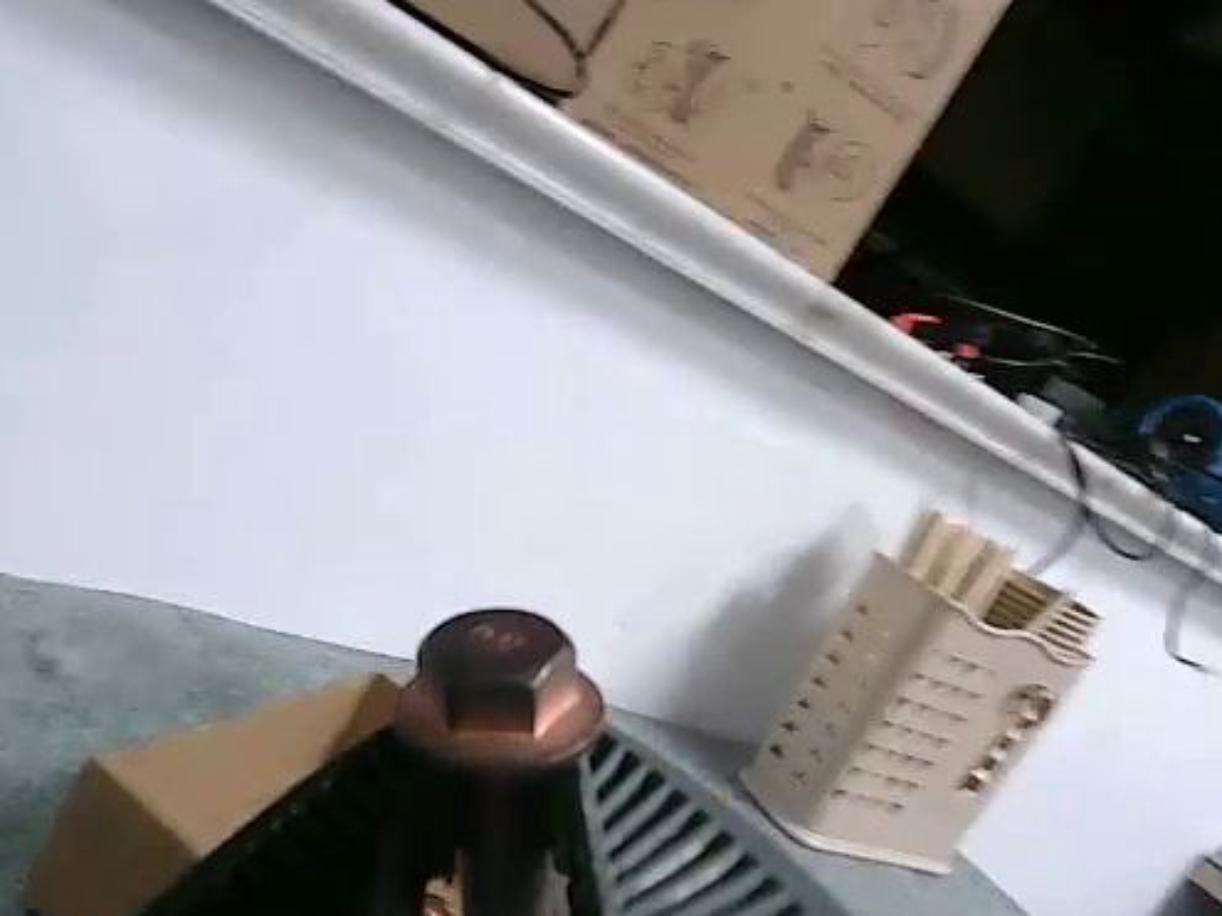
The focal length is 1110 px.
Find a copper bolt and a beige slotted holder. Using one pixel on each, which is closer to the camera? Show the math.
Copper bolt: pixel (497, 825), depth: about 11.4 cm
Beige slotted holder: pixel (926, 704), depth: about 61.0 cm
Depths: 11.4 < 61.0
Closer: copper bolt
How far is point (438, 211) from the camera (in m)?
0.487
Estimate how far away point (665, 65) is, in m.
0.518
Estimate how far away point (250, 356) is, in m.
0.479
